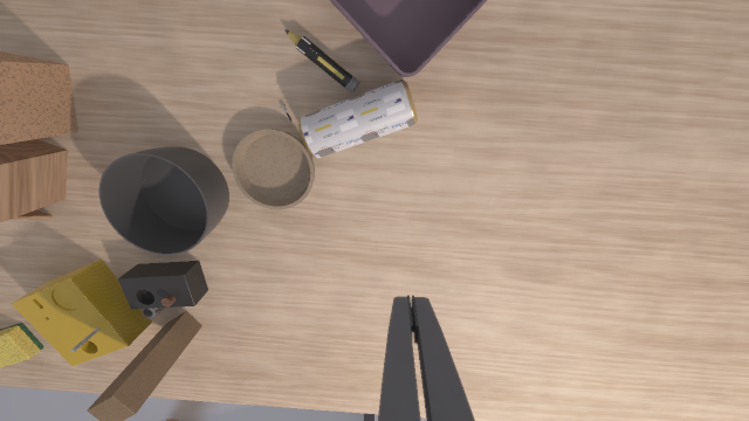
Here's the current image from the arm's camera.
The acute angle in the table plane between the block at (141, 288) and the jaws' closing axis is 5 degrees.
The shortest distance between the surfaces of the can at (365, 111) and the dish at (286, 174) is 0.7 centimeters.
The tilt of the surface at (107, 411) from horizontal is 0 degrees.
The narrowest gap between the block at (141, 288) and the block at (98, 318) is 3.0 centimeters.
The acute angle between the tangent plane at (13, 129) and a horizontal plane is 90 degrees.
